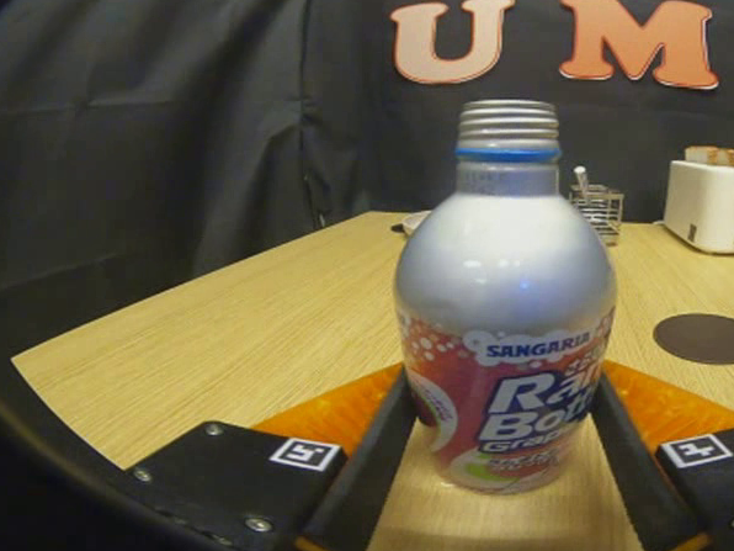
**Camera-to-point (430,186) range?
A: 39.3 inches B: 27.4 inches C: 81.0 inches D: 56.4 inches**
A

**what is distance between point (430,186) and point (690,133)
A: 42.4 inches B: 25.9 inches**
B

**What's the camera's distance to point (690,133)?
A: 23.8 inches B: 41.5 inches**
A

**Out of point (573,265) and point (307,144), which is closer in?
A: point (307,144) B: point (573,265)**
B

**how far away is point (307,144) from point (458,507)
A: 25.6 inches B: 124.1 inches C: 73.4 inches D: 43.4 inches**
D

